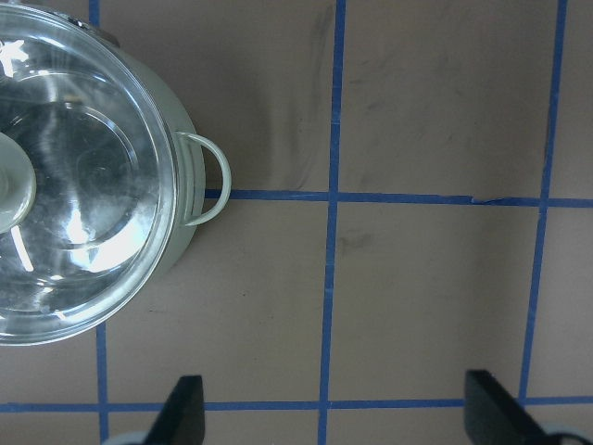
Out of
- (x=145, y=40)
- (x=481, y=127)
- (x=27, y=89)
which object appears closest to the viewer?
(x=27, y=89)

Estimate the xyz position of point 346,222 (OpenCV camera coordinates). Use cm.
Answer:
(4.8, 0.3, 45.8)

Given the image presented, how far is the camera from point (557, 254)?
483 millimetres

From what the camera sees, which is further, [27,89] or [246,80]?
[246,80]

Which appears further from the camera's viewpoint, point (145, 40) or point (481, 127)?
point (481, 127)

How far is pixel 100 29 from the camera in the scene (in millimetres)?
407

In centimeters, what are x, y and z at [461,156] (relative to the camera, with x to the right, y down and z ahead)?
(17.1, -6.8, 45.9)

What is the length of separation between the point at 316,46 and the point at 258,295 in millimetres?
264

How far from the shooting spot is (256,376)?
47.3 centimetres

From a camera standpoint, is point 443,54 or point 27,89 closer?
point 27,89

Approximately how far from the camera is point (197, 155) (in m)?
0.369

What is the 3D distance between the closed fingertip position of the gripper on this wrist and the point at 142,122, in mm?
241

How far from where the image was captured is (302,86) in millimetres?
435

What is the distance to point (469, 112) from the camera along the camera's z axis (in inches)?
17.83

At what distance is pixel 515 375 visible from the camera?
49.9 cm

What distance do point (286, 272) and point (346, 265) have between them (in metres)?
0.065

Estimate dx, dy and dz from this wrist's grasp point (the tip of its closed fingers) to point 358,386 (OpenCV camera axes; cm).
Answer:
(5.3, 12.9, 32.5)

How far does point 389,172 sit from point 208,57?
0.218 metres

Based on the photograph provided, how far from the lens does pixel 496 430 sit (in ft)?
0.398

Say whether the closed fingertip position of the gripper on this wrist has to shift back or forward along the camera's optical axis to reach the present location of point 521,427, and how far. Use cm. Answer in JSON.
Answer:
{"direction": "back", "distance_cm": 5.0}

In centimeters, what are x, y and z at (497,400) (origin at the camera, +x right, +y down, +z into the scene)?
(5.6, 5.2, 12.2)

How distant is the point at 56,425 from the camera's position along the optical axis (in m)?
0.463

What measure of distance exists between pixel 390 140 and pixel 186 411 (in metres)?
0.376

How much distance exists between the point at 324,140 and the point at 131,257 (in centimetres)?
22.2

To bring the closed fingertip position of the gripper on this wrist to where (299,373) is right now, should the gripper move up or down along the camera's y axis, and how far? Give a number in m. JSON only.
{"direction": "down", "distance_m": 0.111}

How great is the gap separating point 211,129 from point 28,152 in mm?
162

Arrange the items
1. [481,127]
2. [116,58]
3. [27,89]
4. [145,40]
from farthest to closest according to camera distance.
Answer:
[481,127] > [145,40] > [27,89] > [116,58]
